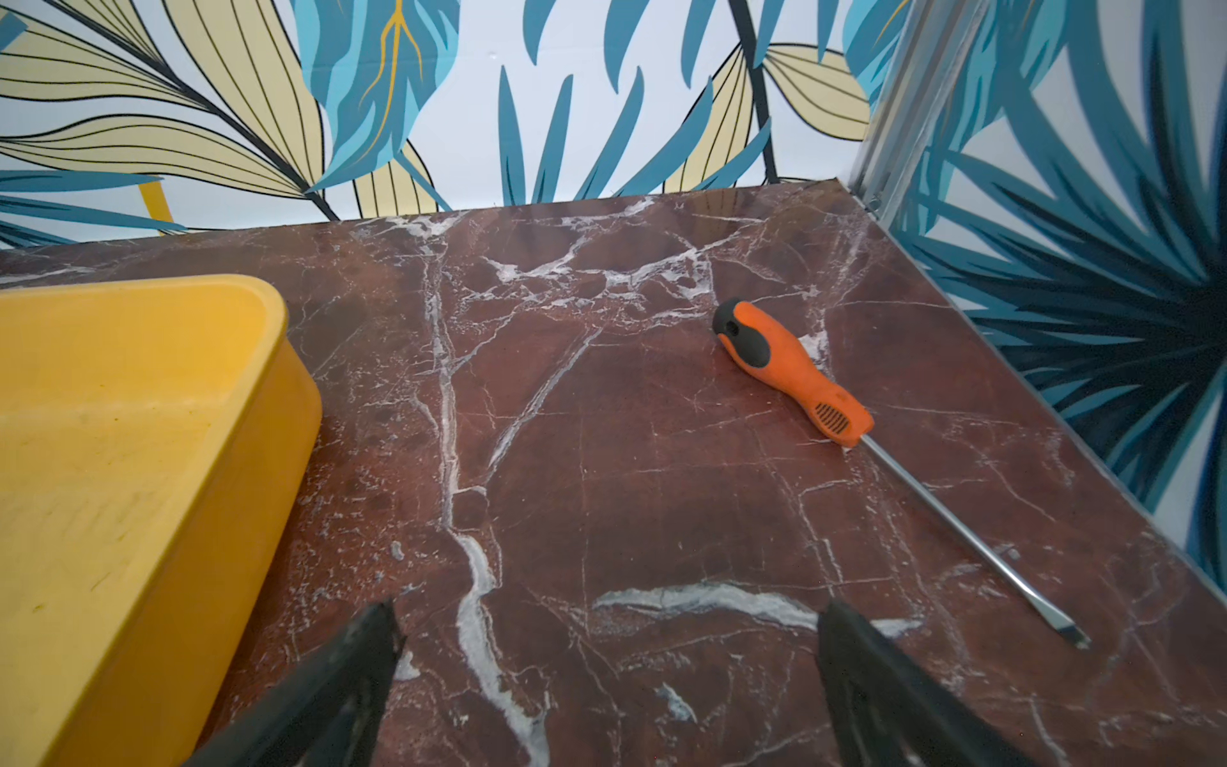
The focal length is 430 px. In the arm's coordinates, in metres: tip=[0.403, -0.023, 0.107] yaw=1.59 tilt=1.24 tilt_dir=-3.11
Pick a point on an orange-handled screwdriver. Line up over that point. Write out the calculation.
Orange-handled screwdriver: pixel (795, 371)
Going straight down, the gripper lands at: (612, 708)
Gap right in the image ≈ 0.100 m
Gap up in the image ≈ 0.133 m
Image right, in the arm's axes = (cos(yaw), sin(yaw)) = (cos(1.59), sin(1.59)) = (-0.019, 1.000)
Image up, in the arm's axes = (-sin(yaw), cos(yaw)) = (-1.000, -0.019)
Move = gap right * image right + gap up * image up = 0.100 * (-0.019, 1.000) + 0.133 * (-1.000, -0.019) = (-0.135, 0.097) m
Goal = tip + move = (0.403, -0.023) + (-0.135, 0.097) = (0.268, 0.074) m
Distance to move = sqrt((-0.135)^2 + 0.097^2) = 0.166 m
Lined up to begin with (within 0.02 m)? 0.166 >= 0.02, so no
